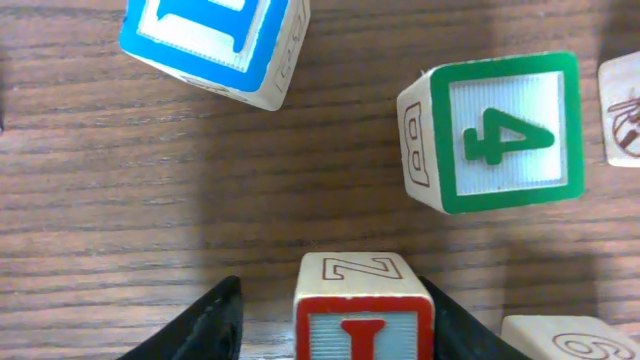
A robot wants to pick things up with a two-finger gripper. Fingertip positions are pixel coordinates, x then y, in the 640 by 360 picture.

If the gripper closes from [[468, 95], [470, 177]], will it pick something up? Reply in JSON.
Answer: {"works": false, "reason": "too_narrow"}

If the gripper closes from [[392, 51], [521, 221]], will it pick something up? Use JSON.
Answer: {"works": true}

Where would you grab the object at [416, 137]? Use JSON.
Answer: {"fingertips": [[460, 240], [463, 35]]}

